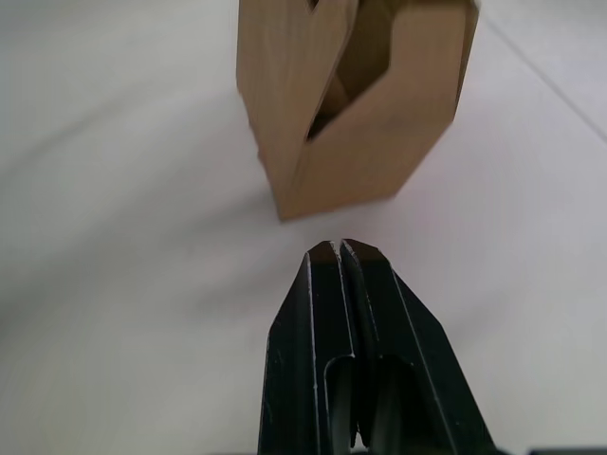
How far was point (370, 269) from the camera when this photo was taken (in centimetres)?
7.3

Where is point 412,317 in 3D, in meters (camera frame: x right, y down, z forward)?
(0.019, 0.016, 0.065)

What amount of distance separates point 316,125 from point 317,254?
66mm

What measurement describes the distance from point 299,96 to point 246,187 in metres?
0.063

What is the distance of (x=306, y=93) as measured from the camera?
0.127 meters

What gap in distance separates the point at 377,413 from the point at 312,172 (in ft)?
0.345

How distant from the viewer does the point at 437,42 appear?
11.4cm

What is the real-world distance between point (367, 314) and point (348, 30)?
0.074 meters

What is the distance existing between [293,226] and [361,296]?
0.361 ft

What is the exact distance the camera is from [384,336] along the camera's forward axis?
62 millimetres

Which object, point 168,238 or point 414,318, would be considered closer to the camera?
point 414,318

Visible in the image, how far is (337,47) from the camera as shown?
0.345 feet

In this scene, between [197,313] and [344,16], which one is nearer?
[344,16]

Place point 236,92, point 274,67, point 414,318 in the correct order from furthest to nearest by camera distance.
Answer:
point 236,92 > point 274,67 > point 414,318

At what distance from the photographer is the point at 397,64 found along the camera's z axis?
115mm

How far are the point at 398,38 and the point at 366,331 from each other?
0.089m

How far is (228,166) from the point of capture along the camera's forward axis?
0.609ft

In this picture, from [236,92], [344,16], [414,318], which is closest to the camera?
[414,318]

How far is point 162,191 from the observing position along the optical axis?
176 mm

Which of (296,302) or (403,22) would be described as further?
(403,22)

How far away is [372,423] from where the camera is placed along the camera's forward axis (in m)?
0.063

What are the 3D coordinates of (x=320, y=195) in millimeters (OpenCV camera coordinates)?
(7, -13, 169)

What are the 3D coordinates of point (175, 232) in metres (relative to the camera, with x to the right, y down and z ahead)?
(-0.058, 0.004, 0.169)
